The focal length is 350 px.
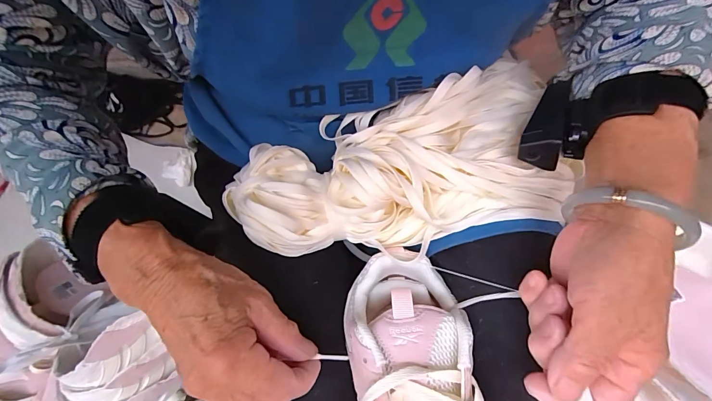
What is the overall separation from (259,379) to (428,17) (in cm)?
27.5

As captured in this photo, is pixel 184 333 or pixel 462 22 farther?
pixel 462 22

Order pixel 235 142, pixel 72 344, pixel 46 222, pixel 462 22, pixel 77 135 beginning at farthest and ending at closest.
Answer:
1. pixel 72 344
2. pixel 235 142
3. pixel 462 22
4. pixel 77 135
5. pixel 46 222

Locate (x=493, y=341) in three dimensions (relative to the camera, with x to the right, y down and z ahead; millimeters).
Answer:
(98, 100, 251)

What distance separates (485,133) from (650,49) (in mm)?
115

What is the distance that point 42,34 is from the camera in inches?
9.30

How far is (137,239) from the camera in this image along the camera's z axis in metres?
0.22

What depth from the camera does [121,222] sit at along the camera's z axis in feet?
0.72

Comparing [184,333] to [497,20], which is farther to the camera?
[497,20]

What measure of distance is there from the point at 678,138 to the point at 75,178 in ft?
1.21

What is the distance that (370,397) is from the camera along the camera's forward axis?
226 mm

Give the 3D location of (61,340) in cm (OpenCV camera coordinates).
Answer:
(-32.1, 15.2, 38.6)

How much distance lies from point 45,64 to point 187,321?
0.21 meters

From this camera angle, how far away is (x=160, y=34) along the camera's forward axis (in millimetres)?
261

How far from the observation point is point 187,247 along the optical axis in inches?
9.12

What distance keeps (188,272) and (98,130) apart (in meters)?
0.14

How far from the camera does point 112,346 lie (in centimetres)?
33.0

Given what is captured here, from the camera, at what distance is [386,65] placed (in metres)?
0.29

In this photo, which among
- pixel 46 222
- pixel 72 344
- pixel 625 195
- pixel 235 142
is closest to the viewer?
pixel 625 195

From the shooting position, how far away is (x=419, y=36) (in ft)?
0.93

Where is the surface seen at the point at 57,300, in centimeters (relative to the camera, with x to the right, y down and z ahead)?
(-38.3, 12.8, 45.4)

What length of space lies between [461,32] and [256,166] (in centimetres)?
19.6

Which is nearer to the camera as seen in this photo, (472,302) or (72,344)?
(472,302)
